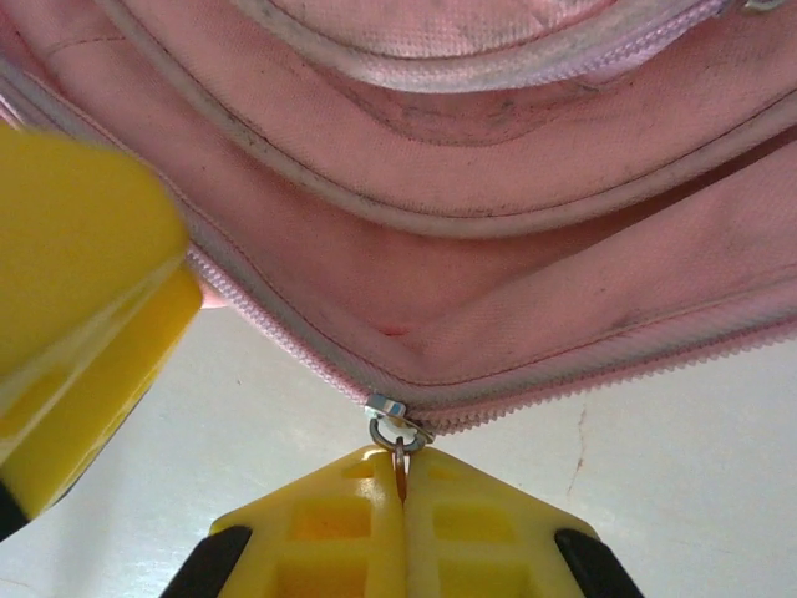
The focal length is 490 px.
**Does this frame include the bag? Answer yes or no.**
Yes

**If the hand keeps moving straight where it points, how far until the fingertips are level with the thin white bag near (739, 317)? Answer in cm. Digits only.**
No thin white bag in this image

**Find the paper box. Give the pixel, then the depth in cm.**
Not visible

